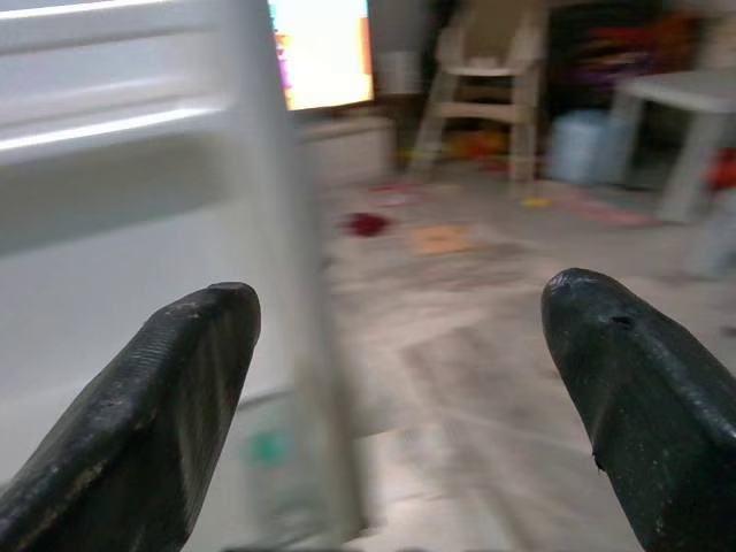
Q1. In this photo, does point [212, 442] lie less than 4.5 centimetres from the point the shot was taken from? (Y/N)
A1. N

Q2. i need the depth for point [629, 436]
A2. About 7.0 centimetres

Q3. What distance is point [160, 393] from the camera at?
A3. About 6.0 centimetres

